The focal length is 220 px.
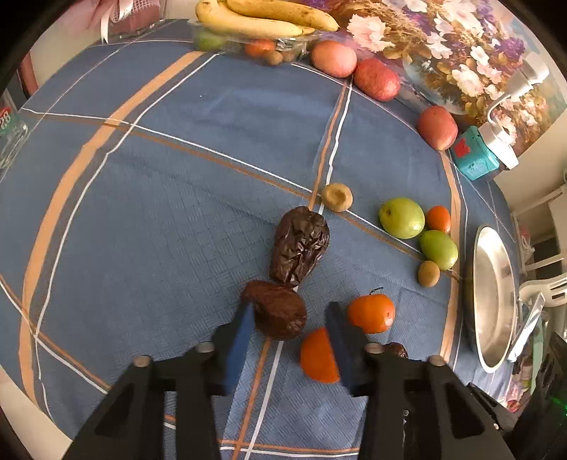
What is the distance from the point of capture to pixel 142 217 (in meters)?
0.134

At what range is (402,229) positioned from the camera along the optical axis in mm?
172

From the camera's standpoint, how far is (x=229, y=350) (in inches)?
3.06

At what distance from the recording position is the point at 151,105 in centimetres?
15.8

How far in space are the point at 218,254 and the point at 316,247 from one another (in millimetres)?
67

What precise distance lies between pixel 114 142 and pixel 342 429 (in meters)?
0.325

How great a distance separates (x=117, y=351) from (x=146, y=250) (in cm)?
7.7

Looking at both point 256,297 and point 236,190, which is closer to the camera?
point 256,297

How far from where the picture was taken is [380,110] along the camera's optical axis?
25.5cm

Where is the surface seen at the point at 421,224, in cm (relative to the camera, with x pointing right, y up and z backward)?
(12.5, 2.3, -17.5)

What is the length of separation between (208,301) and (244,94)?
0.212 meters

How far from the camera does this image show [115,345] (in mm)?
105

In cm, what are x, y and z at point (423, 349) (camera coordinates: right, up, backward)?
(14.0, -10.4, -17.4)

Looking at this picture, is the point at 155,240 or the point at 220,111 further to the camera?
the point at 220,111

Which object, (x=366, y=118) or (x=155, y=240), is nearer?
(x=155, y=240)

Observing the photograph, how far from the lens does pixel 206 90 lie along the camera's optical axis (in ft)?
0.593

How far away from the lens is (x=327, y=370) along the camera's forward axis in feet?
0.388
